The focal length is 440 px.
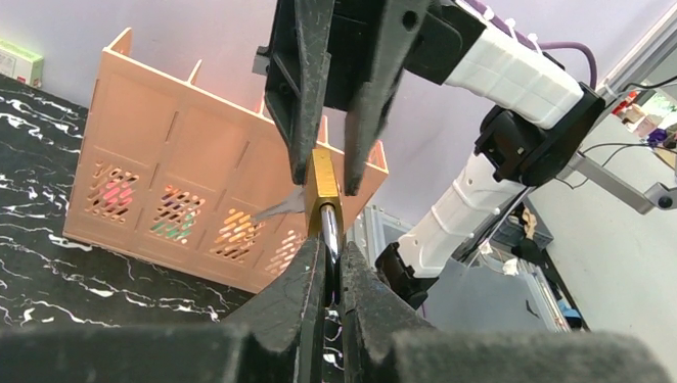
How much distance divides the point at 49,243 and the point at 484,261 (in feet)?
2.832

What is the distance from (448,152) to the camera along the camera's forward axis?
0.899 m

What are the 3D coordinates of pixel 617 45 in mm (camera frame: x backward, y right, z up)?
(-761, 485, 254)

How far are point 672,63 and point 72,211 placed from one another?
0.944 metres

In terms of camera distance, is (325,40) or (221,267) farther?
(221,267)

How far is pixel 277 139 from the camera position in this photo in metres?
0.489

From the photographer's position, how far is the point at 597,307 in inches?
98.40

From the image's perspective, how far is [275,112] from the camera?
0.733ft

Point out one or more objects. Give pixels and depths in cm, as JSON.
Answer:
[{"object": "shackle", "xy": [329, 233], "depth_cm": 14.2}]

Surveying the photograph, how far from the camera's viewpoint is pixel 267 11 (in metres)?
0.715

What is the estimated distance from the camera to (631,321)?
2.306 meters

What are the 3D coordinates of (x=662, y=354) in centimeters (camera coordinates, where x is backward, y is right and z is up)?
(-212.0, 157.4, -79.5)

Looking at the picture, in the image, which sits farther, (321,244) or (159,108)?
(159,108)

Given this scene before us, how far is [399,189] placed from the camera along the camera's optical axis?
37.46 inches

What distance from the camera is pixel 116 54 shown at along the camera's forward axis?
0.424m

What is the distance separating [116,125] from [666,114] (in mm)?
3170

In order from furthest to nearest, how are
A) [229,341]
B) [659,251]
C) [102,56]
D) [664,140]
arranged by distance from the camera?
1. [664,140]
2. [659,251]
3. [102,56]
4. [229,341]

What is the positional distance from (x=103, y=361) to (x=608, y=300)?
2.925 metres
